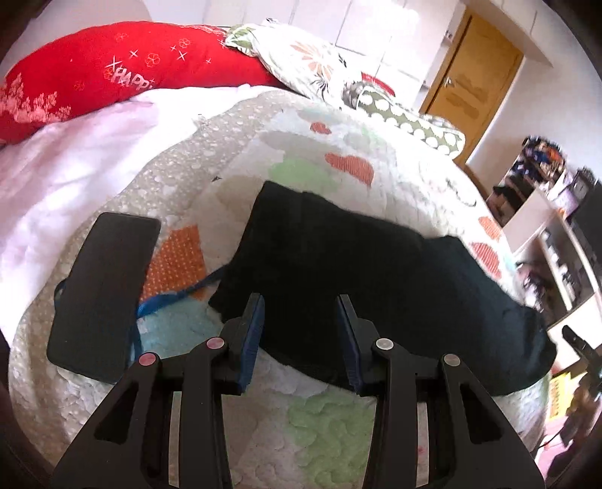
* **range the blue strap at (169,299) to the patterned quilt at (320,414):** 5.6 inches
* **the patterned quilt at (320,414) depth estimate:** 5.3 inches
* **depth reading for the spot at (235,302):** 6.6 inches
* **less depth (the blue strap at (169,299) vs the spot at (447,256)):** the blue strap at (169,299)
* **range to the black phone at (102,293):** 5.3 inches
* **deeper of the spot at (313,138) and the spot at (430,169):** the spot at (430,169)
